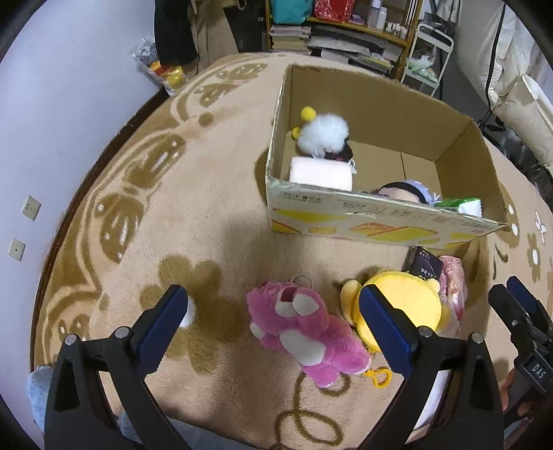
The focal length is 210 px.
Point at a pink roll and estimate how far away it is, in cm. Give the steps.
Location: (321, 172)
Edges: (289, 168), (352, 177)
Span in pixels = sqrt((352 - 289)^2 + (177 - 168)^2) = 64 px
True span: about 5.0 cm
Depth = focal length * true span / span in pixels = 210 * 5.0 / 64 = 16.4 cm
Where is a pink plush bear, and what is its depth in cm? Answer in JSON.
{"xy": [304, 332], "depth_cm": 15.2}
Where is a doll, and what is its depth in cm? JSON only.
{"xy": [408, 192], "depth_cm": 17.6}
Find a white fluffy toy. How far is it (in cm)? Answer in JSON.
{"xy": [323, 133], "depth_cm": 20.8}
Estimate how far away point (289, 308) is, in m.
0.156
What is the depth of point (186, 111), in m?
0.324
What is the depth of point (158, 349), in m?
0.068
